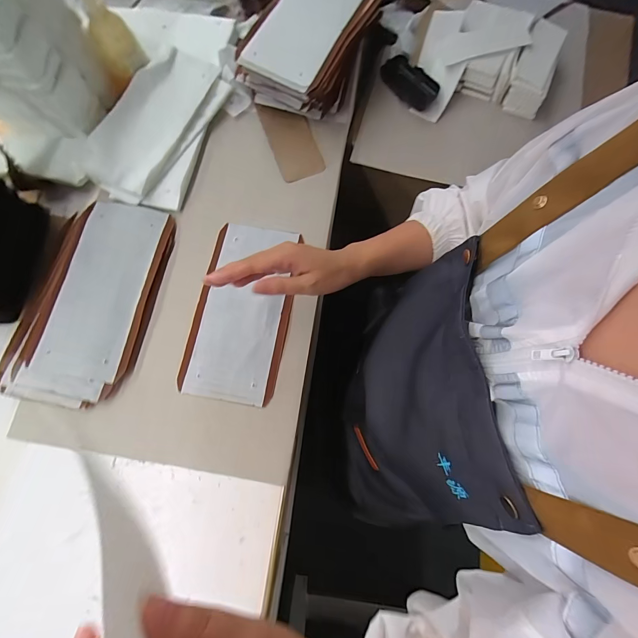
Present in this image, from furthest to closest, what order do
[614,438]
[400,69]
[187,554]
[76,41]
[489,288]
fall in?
1. [400,69]
2. [76,41]
3. [187,554]
4. [489,288]
5. [614,438]

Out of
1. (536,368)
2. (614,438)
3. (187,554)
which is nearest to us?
(614,438)

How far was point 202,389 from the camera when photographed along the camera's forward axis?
43.2cm

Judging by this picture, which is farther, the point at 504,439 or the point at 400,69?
the point at 400,69

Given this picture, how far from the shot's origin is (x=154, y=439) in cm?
41.3

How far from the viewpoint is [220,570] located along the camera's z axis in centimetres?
36.8

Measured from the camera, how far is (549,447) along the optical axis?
208 millimetres

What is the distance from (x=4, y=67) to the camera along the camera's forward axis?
392mm

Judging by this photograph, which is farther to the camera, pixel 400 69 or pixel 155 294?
pixel 400 69

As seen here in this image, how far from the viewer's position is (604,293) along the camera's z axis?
192mm

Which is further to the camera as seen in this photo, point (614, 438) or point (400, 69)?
point (400, 69)

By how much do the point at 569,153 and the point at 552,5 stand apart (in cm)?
73.5

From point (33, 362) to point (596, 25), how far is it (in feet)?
3.817

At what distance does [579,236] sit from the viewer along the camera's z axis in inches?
8.30

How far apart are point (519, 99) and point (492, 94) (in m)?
0.045

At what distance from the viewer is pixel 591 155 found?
0.222m

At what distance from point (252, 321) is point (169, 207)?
0.221 metres

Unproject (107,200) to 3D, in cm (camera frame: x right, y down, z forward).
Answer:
(-31.9, -17.9, 49.3)

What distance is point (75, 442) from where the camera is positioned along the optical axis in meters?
0.410

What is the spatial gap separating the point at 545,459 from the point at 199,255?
46.7 cm

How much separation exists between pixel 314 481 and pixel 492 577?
335mm

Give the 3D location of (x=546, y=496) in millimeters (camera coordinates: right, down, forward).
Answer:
(145, 114, 210)

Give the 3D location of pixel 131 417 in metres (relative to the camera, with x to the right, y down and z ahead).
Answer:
(-0.237, 0.124, 0.417)
